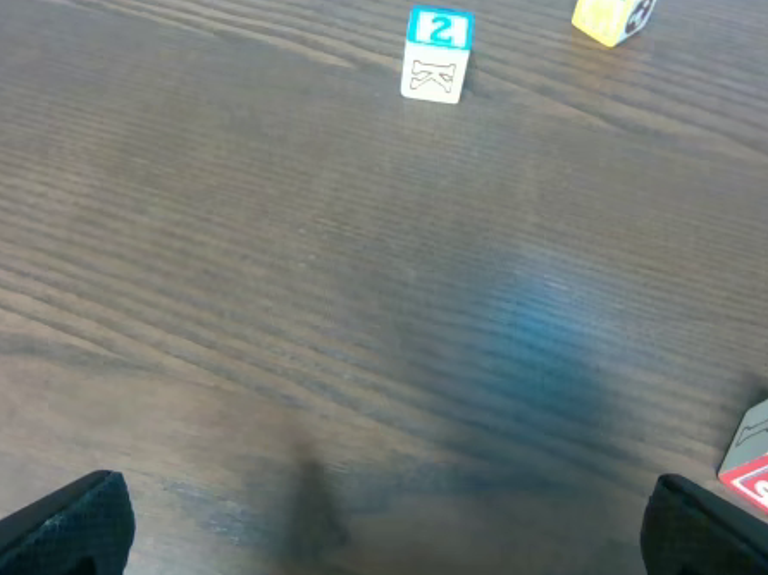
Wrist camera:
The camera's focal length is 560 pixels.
- Drag the cube located at column 613, row 21 horizontally toward the nearest side edge of the frame. Which of its sides is at the front, left or right?
- Right
- Which way, right or left, should you tell someone standing in front of the camera and facing it to turn so the cube located at column 613, row 21 is straight ahead?
- Left
